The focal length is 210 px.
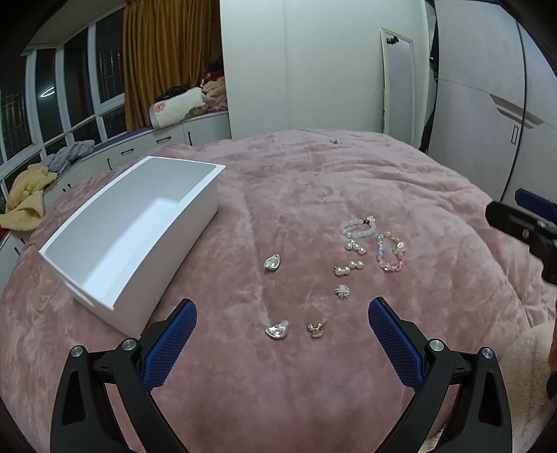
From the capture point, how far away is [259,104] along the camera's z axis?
1.148m

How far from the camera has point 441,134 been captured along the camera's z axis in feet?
4.341

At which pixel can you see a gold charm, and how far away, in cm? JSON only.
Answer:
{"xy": [316, 328], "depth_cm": 23.4}

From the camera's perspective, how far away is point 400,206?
41.2cm

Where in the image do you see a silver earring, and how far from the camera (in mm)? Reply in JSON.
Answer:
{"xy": [277, 328], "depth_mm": 235}

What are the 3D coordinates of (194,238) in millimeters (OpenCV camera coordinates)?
(-138, -4, 323)

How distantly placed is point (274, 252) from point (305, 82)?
1.333 m

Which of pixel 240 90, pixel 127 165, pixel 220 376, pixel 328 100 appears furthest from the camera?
pixel 328 100

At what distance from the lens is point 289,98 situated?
1176 millimetres

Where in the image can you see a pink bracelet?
[392, 253]

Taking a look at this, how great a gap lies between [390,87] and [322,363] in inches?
74.79

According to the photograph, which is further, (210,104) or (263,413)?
(210,104)

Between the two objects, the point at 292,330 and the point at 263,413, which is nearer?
the point at 263,413

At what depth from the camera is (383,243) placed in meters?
0.340

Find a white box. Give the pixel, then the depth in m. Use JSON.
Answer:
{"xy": [195, 199], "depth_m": 0.271}

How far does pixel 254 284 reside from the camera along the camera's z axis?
0.928 feet

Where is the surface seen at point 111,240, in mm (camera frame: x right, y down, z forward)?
(-299, 0, 292)

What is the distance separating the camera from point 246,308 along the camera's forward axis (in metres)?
0.253

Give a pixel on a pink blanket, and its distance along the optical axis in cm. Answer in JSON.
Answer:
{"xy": [313, 195], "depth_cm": 45.2}

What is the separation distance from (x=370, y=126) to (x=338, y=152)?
1.179m

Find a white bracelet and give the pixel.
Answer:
(359, 227)

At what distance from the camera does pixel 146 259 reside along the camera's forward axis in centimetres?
19.3

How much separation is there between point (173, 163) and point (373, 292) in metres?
0.405
